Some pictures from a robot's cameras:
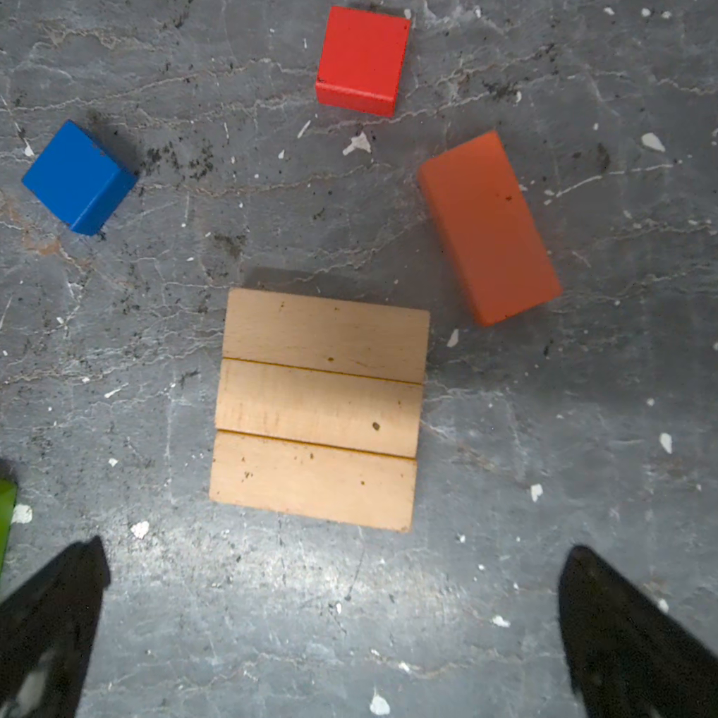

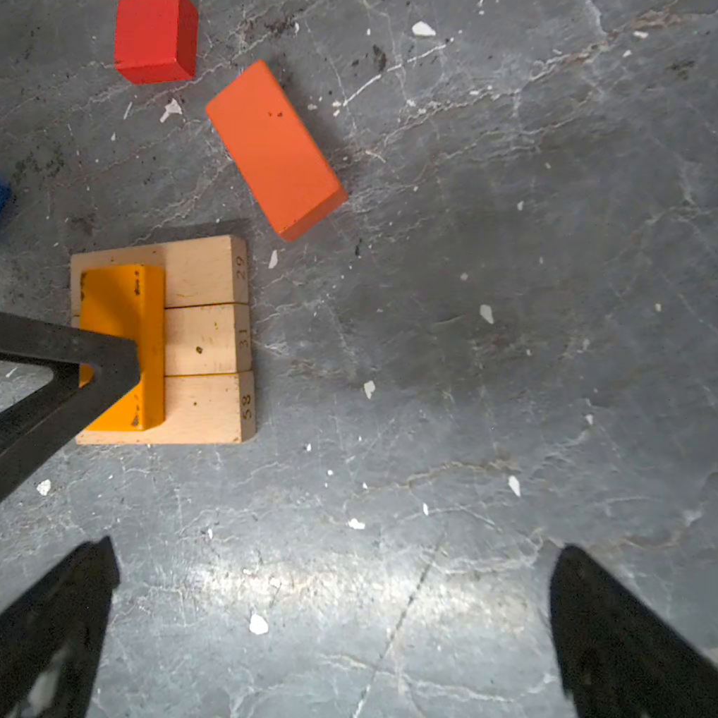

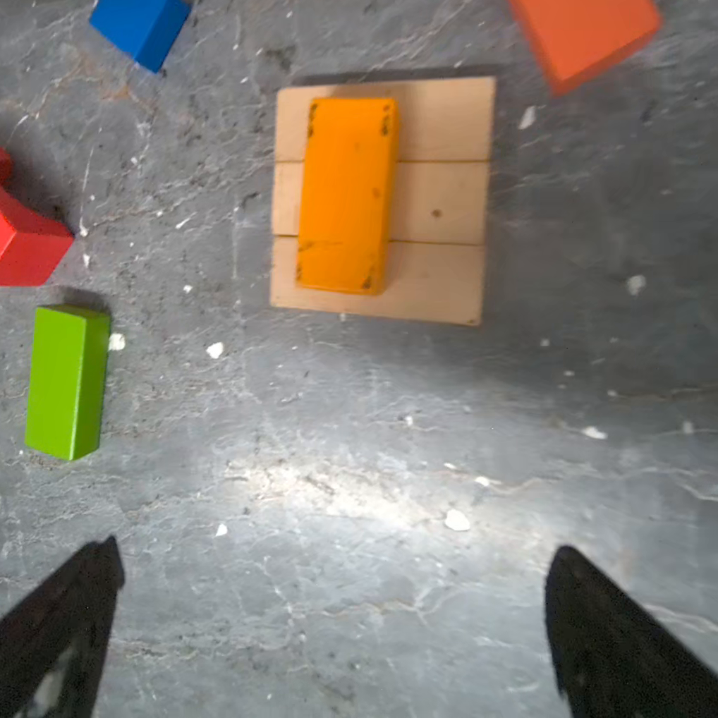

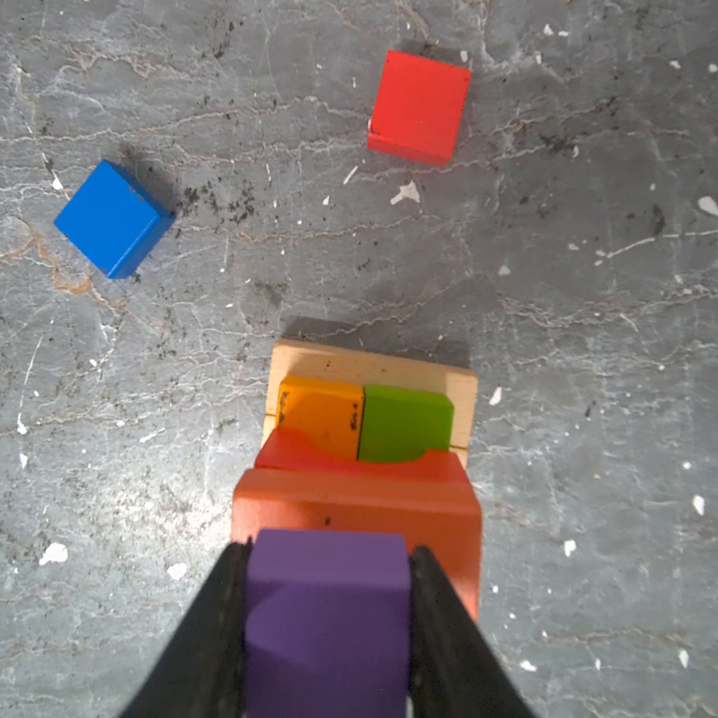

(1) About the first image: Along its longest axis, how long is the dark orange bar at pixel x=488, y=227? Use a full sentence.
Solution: The real-world length of the dark orange bar at pixel x=488, y=227 comes to approximately 2.3 in.
